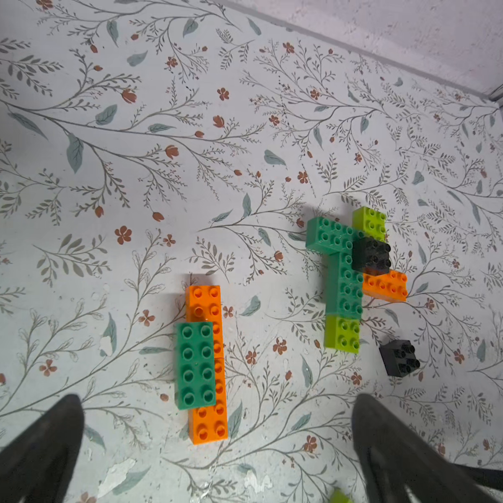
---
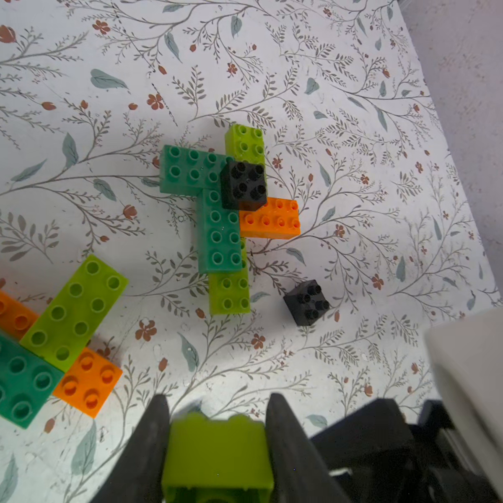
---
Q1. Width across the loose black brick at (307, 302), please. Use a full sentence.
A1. For the loose black brick at (307, 302), the width is 3.8 cm.

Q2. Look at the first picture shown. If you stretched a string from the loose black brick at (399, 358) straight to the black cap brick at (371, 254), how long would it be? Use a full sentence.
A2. The estimated distance from the black cap brick at (371, 254) to the loose black brick at (399, 358) is 12.6 cm.

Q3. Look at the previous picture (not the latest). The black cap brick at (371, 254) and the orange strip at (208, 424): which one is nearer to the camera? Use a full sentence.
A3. Comparing the black cap brick at (371, 254) with the orange strip at (208, 424), the nearer to the camera is the orange strip.

